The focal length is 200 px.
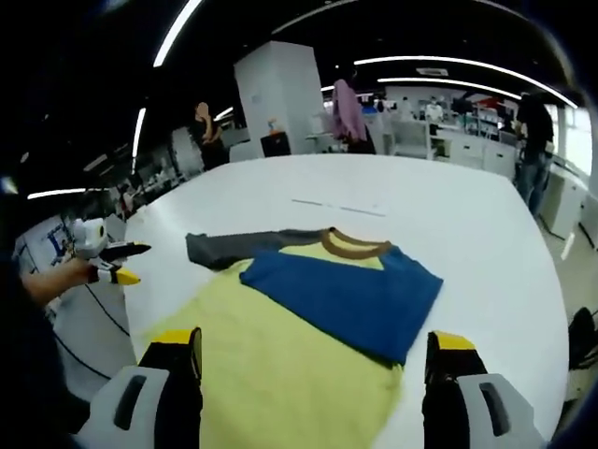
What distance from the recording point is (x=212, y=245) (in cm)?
45.4

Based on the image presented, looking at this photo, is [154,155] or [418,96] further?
[418,96]

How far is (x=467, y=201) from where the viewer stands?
1.380 feet

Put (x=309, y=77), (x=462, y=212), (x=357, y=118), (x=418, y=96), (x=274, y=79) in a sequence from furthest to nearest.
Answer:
(x=418, y=96)
(x=309, y=77)
(x=274, y=79)
(x=357, y=118)
(x=462, y=212)

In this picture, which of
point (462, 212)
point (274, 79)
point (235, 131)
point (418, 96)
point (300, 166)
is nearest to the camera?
point (462, 212)

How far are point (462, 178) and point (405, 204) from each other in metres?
0.370

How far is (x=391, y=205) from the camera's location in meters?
0.467

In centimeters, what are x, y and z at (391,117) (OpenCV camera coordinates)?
(91.8, -139.8, 178.2)

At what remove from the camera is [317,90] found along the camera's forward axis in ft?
8.952

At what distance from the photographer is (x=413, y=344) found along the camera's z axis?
0.621ft

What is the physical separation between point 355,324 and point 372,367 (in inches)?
2.38

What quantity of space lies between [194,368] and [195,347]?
1.3 centimetres

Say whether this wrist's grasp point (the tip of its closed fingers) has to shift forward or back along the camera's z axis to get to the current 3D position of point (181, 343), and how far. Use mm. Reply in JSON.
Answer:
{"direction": "back", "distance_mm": 53}

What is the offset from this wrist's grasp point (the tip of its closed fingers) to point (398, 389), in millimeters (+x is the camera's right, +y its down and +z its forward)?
(79, 97, 19)

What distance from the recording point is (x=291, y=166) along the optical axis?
101.3 cm

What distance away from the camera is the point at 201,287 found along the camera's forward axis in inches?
13.48

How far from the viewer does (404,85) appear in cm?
413.2

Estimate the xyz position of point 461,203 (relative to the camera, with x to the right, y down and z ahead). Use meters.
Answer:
(0.408, -0.103, 0.418)

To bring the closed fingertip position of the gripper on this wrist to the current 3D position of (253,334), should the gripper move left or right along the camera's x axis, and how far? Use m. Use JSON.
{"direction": "left", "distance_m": 0.089}

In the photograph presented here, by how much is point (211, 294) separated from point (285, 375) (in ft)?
0.681

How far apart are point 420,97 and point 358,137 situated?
503.9cm

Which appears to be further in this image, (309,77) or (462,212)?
(309,77)

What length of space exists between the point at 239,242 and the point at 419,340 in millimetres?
405

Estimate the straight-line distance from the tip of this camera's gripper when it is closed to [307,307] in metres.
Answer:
0.142

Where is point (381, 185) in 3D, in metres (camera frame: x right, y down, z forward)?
(0.225, -0.176, 0.583)

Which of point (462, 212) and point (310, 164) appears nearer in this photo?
point (462, 212)

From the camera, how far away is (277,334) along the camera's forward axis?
0.239 meters
